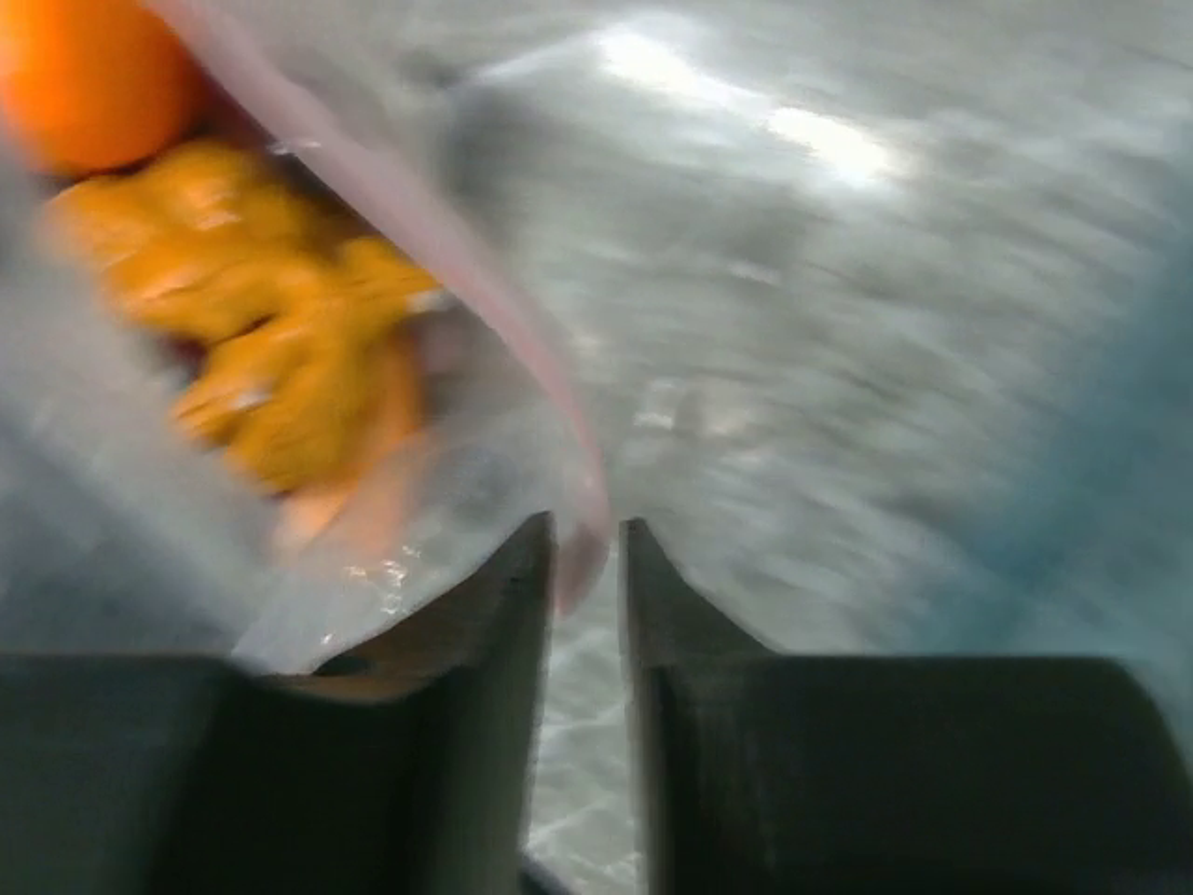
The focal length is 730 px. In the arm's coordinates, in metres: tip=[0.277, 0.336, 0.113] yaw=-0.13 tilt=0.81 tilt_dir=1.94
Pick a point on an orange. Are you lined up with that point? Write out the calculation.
Orange: pixel (101, 88)
Going straight down, the gripper lands at: (735, 452)
Gap right in the image ≈ -0.175 m
Gap up in the image ≈ 0.113 m
Image right, in the arm's axes = (cos(yaw), sin(yaw)) = (cos(-0.13), sin(-0.13)) = (0.992, -0.130)
Image up, in the arm's axes = (-sin(yaw), cos(yaw)) = (0.130, 0.992)
Move = gap right * image right + gap up * image up = -0.175 * (0.992, -0.130) + 0.113 * (0.130, 0.992) = (-0.159, 0.135) m
Goal = tip + move = (0.277, 0.336) + (-0.159, 0.135) = (0.118, 0.471) m
Distance to move = sqrt((-0.159)^2 + 0.135^2) = 0.209 m
Lined up (within 0.02 m)? 0.209 >= 0.02, so no
